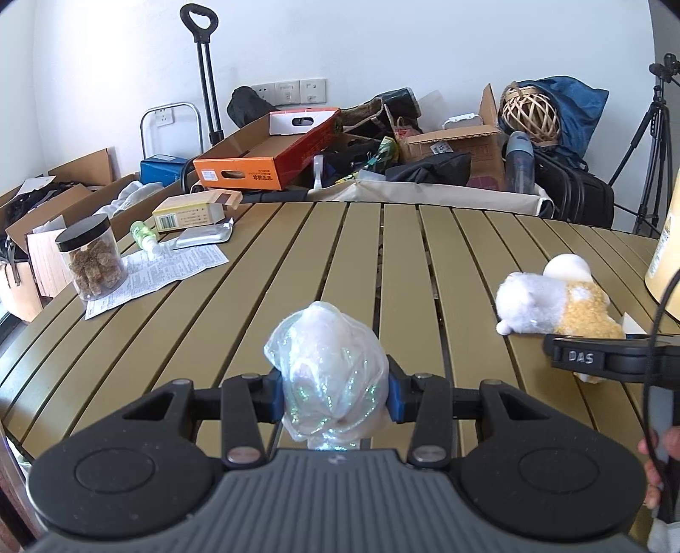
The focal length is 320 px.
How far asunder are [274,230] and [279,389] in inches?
15.30

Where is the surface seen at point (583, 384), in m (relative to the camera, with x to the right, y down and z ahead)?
(0.208, 0.085, 0.202)

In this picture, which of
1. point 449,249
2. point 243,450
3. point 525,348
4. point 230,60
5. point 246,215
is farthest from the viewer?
point 230,60

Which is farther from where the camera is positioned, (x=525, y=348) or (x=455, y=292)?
(x=455, y=292)

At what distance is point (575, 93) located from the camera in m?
0.64

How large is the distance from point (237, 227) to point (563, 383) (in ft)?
1.58

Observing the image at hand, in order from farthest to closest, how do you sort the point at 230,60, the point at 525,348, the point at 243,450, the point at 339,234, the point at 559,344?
the point at 230,60 → the point at 339,234 → the point at 525,348 → the point at 559,344 → the point at 243,450

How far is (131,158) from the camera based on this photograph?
3.566 ft

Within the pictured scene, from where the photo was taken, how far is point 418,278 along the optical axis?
0.34 m

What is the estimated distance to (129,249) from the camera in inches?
17.92

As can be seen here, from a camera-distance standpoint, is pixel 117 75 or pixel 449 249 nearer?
pixel 449 249

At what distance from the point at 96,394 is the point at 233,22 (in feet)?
3.86

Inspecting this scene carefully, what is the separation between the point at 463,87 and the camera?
837 mm

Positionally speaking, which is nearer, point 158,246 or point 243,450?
point 243,450

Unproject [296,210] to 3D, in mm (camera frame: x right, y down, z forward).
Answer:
(-75, -128, 536)

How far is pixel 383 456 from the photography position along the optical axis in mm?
59

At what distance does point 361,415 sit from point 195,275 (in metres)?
0.33

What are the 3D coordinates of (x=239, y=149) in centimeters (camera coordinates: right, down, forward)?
(-26.0, -35.3, 74.7)

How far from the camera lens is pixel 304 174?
657mm

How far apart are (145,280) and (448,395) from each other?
404 millimetres

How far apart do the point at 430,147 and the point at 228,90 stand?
2.532 ft

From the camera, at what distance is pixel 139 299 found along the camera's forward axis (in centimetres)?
33.2

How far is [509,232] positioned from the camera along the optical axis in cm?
44.4
